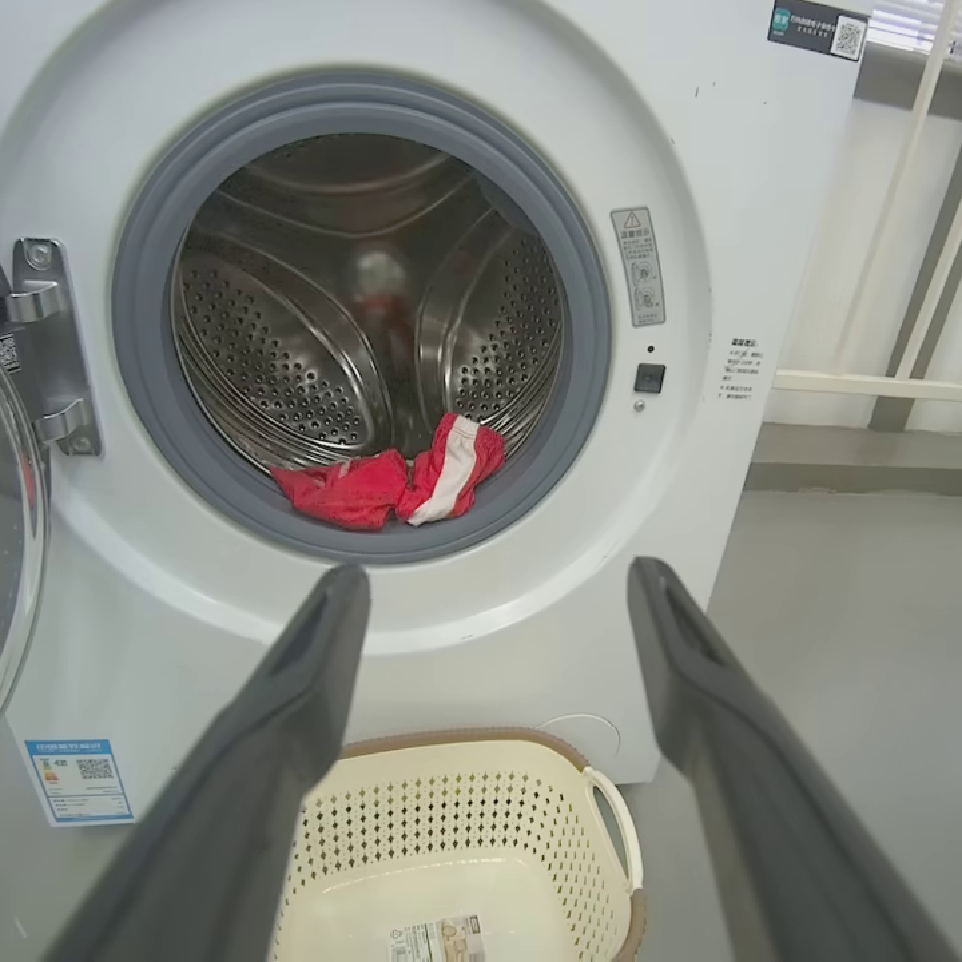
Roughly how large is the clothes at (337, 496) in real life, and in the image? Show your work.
True size: about 9.2 cm
Edges: (292, 504), (407, 485)
Apparent size = sqrt((407 - 292)^2 + (504 - 485)^2) = 117 px
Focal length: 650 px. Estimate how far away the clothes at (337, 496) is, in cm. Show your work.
Depth = focal length * true size / apparent size = 650 * 9.2 / 117 = 51.1 cm
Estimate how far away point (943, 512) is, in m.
1.492
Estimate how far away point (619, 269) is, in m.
0.447
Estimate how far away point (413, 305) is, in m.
0.775
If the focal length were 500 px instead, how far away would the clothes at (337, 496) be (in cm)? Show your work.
Depth = focal length * true size / apparent size = 500 * 9.2 / 117 = 39.3 cm
